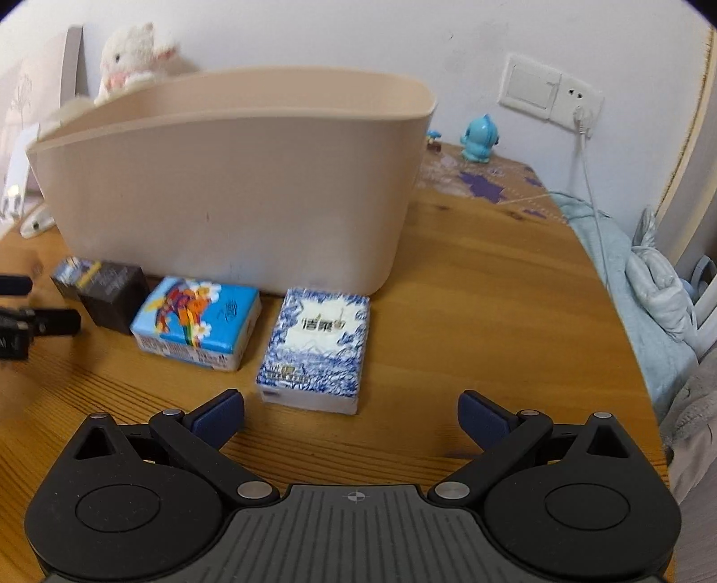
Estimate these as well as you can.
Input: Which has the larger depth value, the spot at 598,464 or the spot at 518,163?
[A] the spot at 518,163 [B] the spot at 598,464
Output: A
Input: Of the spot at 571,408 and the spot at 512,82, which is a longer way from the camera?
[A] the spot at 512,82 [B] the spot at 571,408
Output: A
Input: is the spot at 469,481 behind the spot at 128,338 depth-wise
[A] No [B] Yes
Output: A
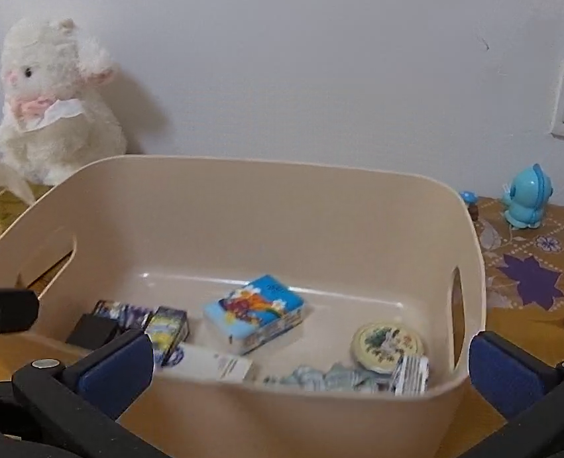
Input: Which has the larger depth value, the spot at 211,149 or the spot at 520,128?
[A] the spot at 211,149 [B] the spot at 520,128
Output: A
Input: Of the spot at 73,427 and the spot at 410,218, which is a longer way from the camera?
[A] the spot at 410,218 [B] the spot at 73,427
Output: A
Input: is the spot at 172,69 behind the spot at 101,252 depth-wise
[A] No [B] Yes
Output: B
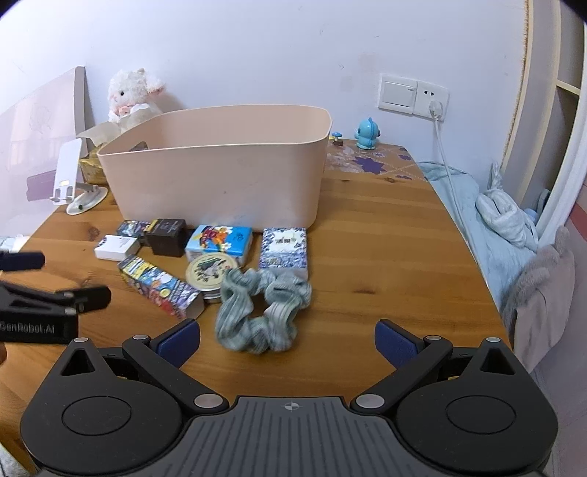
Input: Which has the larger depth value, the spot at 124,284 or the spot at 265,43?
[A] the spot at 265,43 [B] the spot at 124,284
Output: A
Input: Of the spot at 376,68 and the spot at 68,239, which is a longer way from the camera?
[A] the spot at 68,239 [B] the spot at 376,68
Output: B
